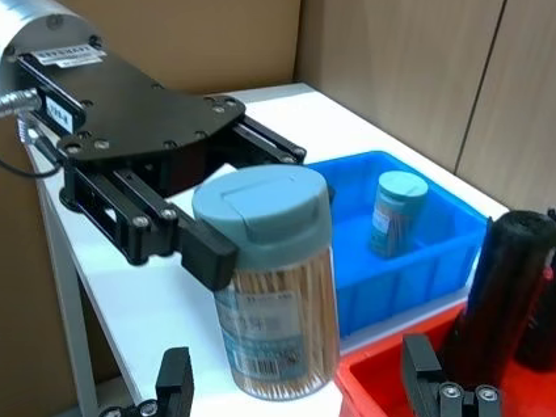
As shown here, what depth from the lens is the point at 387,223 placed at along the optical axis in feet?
1.67

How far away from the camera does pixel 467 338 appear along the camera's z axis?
35.2 cm

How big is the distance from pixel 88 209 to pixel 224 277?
5.9 centimetres

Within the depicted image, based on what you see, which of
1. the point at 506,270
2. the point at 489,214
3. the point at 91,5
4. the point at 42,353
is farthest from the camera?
the point at 42,353

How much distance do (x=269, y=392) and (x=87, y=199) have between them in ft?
0.33

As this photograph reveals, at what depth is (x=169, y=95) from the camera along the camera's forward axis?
0.744 ft

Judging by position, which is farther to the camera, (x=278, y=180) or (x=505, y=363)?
(x=505, y=363)

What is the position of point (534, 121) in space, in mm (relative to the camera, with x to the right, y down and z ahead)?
(298, -102, 591)

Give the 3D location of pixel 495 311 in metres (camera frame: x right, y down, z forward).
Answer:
(0.140, 0.066, 0.331)

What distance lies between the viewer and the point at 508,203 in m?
0.65

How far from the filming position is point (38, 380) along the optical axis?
1.00 m

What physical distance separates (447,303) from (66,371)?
82.0 centimetres

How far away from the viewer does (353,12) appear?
79.5cm

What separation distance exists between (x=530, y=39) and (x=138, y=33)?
53.4 cm

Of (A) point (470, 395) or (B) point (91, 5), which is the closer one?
(A) point (470, 395)

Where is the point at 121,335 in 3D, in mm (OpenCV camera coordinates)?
(-128, 104, 426)

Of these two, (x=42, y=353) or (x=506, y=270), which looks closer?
(x=506, y=270)

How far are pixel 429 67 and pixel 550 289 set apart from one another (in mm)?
400

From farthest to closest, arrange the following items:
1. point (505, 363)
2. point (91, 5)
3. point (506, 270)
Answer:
point (91, 5) → point (505, 363) → point (506, 270)

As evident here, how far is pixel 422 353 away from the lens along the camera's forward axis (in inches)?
5.96

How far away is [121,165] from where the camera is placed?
0.618 ft

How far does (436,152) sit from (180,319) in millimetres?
455

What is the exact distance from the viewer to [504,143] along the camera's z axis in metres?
0.63
